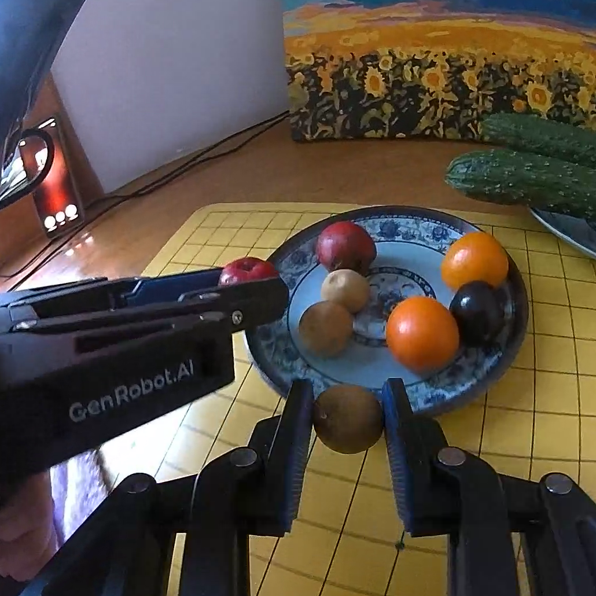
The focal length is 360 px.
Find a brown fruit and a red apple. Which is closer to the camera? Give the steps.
Brown fruit: at (347, 411), depth: about 10.6 cm
Red apple: at (344, 245), depth: about 18.7 cm
Depths: 10.6 < 18.7
Answer: brown fruit
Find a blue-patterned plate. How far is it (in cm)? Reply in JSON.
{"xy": [414, 239], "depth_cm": 22.0}
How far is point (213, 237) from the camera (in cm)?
26.8
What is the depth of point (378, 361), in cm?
16.6
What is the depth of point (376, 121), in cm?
34.7
